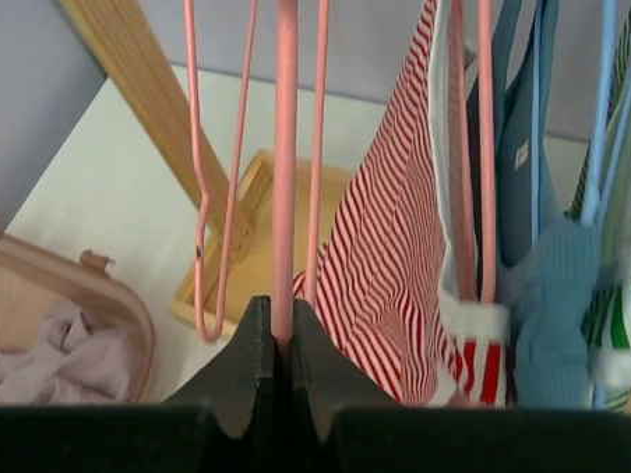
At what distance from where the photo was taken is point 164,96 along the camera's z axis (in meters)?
0.445

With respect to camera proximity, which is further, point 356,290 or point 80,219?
point 80,219

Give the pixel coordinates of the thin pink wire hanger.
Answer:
(286,109)

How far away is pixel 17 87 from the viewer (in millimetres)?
780

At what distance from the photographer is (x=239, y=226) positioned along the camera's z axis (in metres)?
0.654

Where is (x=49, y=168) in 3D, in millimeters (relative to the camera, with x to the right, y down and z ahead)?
(-407, -104, 814)

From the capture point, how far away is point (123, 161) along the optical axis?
0.795 meters

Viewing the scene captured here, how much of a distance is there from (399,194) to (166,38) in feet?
1.749

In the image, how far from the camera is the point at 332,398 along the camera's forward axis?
0.268ft

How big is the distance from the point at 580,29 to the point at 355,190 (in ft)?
0.907

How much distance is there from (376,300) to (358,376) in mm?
438

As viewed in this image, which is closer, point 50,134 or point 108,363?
point 108,363

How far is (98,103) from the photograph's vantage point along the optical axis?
0.863 meters

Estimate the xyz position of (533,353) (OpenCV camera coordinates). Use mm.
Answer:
(70, 38, 177)

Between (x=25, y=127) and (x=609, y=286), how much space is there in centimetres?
84.7

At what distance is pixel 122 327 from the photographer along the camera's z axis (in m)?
0.587

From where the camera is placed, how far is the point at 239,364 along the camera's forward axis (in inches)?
3.76

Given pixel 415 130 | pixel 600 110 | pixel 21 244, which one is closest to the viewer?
pixel 600 110
